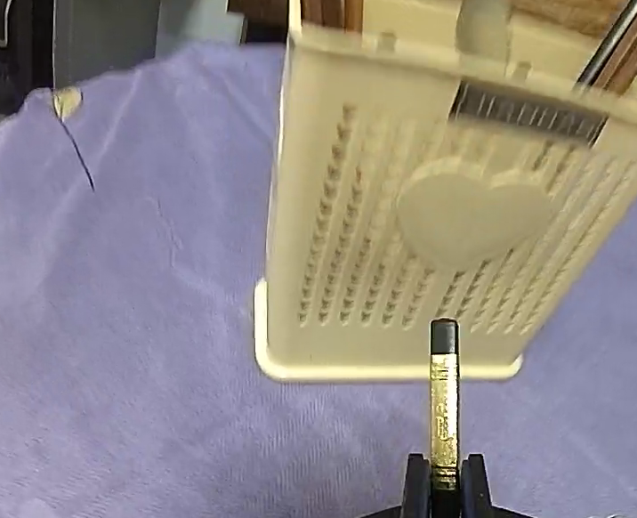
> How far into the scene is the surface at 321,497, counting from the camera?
It's about 20.2 centimeters away.
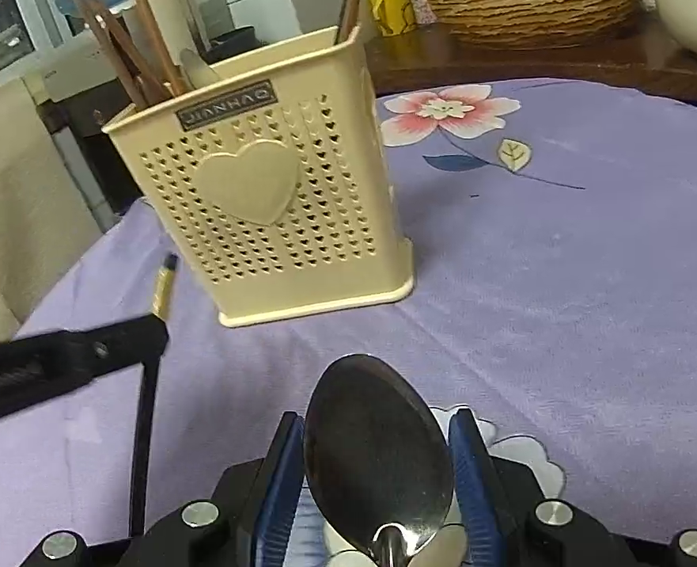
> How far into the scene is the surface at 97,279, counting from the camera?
It's about 44.1 centimeters away.
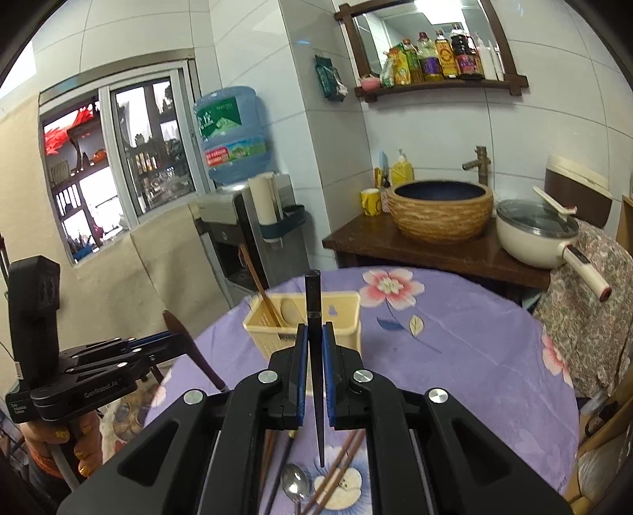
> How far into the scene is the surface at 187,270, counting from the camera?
It's about 102.0 centimeters away.
